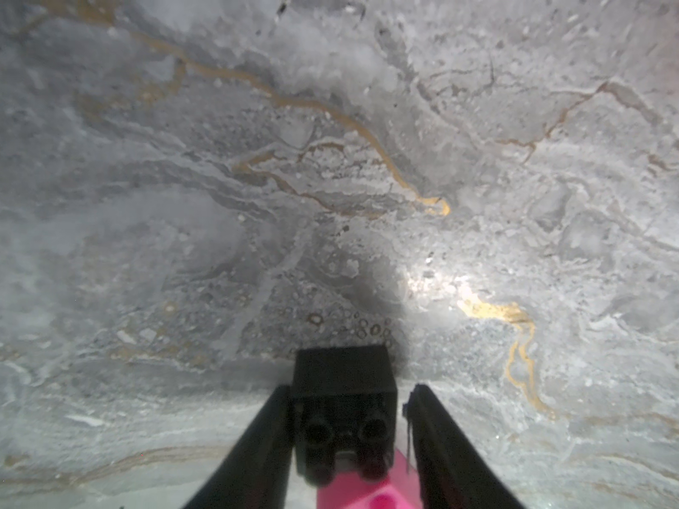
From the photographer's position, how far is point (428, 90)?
7.3cm

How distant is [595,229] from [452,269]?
48mm

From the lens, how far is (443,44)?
6.9 centimetres

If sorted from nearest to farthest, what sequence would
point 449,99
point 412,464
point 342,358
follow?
point 449,99
point 342,358
point 412,464

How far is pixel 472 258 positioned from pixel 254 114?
0.077 metres

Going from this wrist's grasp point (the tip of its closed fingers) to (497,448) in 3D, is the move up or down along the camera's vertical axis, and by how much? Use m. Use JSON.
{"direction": "down", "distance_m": 0.033}

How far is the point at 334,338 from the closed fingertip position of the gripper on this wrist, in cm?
2.0

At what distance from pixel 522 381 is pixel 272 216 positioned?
0.111 meters

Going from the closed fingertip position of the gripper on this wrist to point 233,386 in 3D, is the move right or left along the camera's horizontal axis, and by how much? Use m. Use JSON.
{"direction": "left", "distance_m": 0.044}

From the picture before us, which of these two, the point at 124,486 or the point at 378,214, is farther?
the point at 124,486

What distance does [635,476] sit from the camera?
0.134 m

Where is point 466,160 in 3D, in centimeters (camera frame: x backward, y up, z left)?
(-8.0, 2.6, -3.7)

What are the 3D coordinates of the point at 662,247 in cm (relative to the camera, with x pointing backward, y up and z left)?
(-9.0, 0.2, -10.9)

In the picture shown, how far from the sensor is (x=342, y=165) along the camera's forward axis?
80 millimetres

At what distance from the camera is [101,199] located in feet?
0.272

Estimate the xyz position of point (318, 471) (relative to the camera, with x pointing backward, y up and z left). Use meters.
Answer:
(-0.092, -0.063, 0.006)

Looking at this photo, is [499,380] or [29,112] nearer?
[29,112]

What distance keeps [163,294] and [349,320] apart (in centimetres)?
6.0

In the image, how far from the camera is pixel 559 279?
0.094 m

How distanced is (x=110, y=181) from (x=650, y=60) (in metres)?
0.151

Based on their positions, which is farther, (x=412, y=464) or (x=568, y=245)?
(x=412, y=464)

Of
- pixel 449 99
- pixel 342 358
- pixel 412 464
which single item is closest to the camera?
pixel 449 99

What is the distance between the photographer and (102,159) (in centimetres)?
7.9

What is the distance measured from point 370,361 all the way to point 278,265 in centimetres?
4.2

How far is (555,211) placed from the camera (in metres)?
0.085

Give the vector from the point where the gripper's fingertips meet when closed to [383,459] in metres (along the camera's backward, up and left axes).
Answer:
(0.006, -0.014, -0.009)

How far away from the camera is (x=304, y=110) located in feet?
0.246
